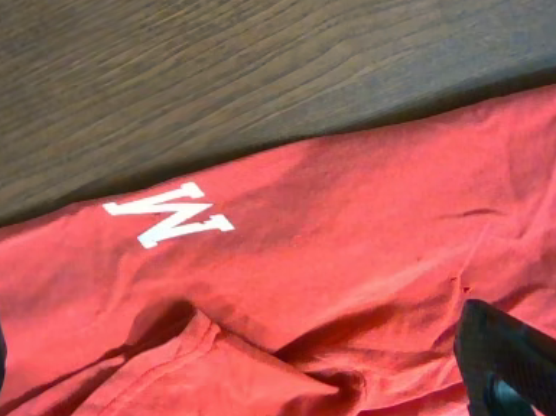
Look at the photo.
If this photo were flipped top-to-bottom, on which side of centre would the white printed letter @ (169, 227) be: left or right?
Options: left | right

left

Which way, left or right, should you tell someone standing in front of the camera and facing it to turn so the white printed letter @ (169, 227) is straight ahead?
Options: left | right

right

